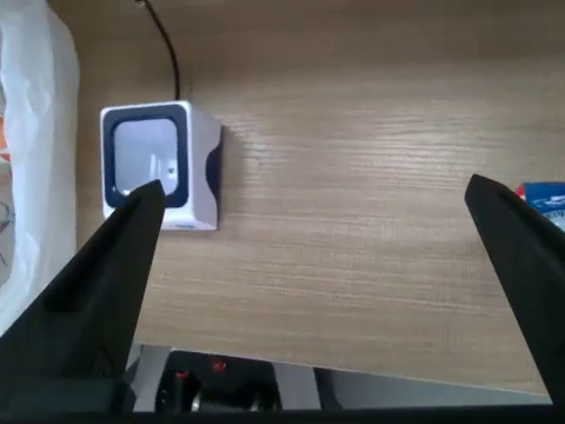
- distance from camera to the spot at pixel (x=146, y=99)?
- It's about 353 mm away.
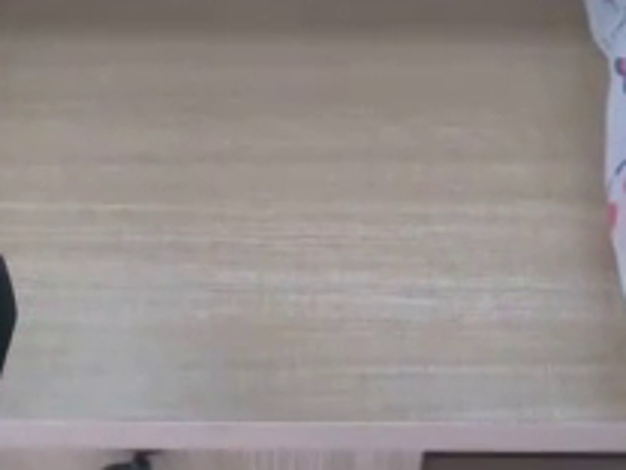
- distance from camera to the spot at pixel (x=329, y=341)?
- It's about 423 mm away.
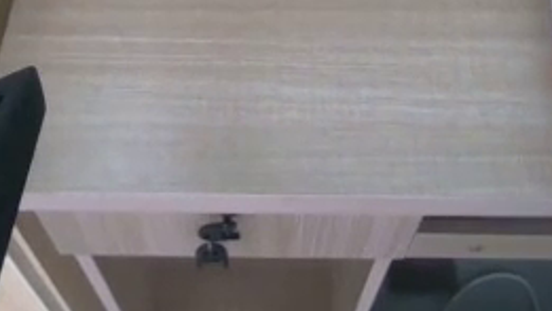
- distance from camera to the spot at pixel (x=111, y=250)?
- It's about 503 mm away.
